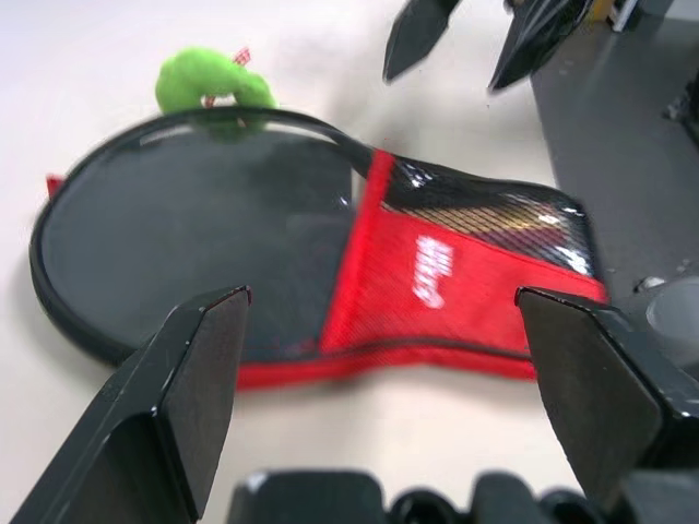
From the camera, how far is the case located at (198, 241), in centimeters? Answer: roughly 20.5 centimeters
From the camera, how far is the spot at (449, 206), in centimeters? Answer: roughly 22.2 centimeters
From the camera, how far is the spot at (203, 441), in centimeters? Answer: roughly 7.1 centimeters
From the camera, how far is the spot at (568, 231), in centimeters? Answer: roughly 21.3 centimeters
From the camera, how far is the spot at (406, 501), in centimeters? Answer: roughly 5.7 centimeters
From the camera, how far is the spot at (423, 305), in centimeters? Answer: roughly 18.4 centimeters
